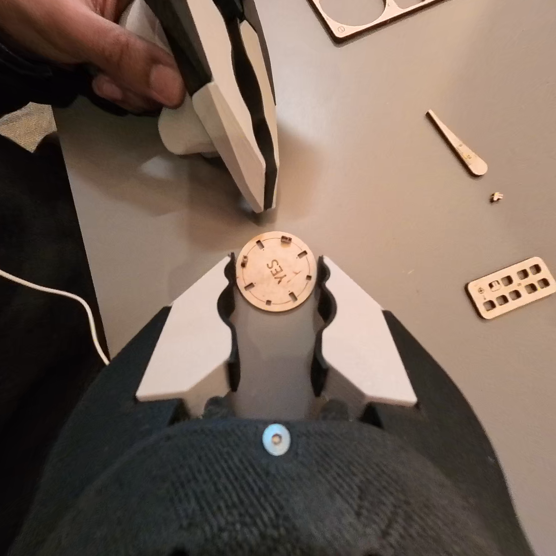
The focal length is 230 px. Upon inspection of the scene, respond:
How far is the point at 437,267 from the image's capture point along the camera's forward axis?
15.5 centimetres

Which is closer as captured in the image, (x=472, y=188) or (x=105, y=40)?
(x=105, y=40)

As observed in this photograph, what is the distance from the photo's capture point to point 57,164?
0.177 m

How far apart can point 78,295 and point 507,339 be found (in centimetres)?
27.7

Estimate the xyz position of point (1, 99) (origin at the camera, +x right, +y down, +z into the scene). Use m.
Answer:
(-0.193, -0.125, 0.163)

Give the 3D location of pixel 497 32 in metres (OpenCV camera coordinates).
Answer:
(0.173, -0.193, 0.183)

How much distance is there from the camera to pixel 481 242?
0.516 ft

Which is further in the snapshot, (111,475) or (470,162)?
(470,162)

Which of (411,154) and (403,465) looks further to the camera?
(411,154)

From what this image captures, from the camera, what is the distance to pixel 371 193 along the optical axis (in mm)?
163

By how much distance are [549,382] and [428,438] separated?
0.162 m

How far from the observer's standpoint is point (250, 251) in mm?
154

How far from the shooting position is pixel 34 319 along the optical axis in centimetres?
13.7

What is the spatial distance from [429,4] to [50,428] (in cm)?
39.7

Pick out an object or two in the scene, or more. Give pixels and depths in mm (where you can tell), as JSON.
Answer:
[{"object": "grey table", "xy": [391, 210], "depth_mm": 161}, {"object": "tapered stick", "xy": [457, 143], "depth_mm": 165}, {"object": "slotted plate", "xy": [511, 290], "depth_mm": 149}, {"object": "white cable", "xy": [90, 316]}, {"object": "round wooden disc", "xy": [276, 272], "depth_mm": 152}]

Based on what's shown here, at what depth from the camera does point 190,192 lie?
16.3 cm

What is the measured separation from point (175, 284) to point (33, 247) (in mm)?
90

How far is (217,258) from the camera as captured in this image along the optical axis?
0.511 feet
